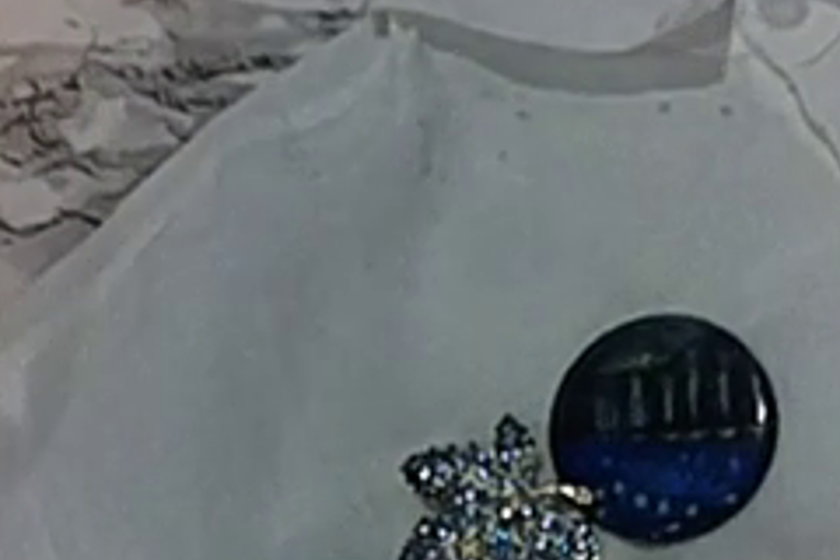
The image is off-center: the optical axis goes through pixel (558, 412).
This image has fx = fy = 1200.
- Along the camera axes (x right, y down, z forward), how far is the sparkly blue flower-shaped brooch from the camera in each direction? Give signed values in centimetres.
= (-1.1, 2.3, 22.5)
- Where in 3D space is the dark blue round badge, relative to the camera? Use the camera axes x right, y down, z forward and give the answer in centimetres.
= (2.1, 0.3, 22.7)
